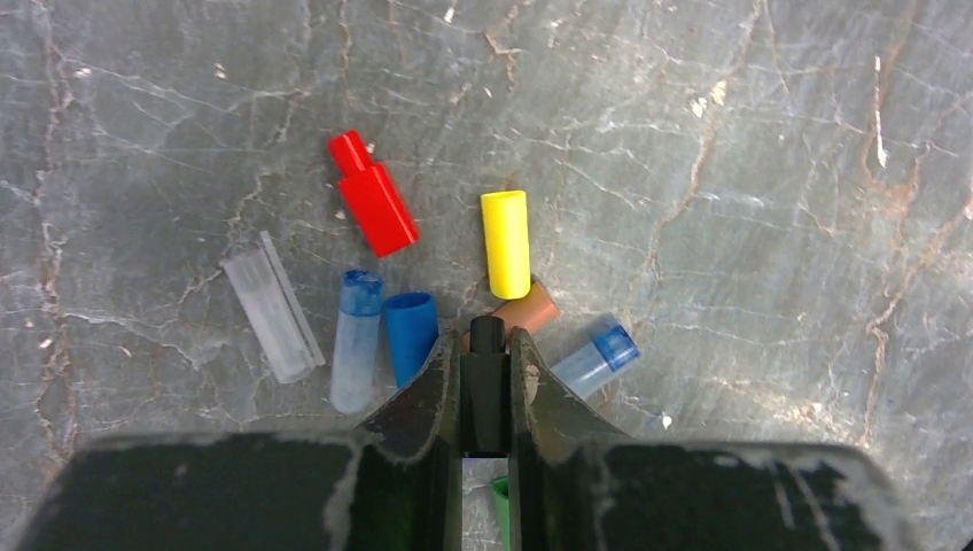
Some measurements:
how long is the thing, the red cap
In centimetres, please. Say it as you would aloud.
Answer:
Three centimetres
